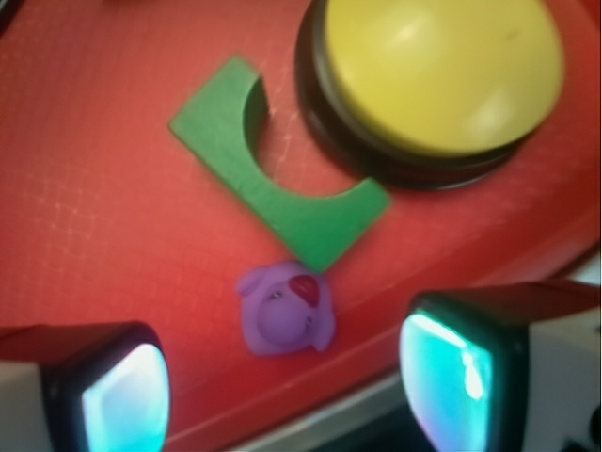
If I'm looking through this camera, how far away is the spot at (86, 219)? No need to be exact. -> Roughly 5 in.
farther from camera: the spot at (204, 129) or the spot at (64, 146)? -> The spot at (64, 146), I'd say.
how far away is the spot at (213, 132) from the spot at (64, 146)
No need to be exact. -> About 3 in, straight-line.
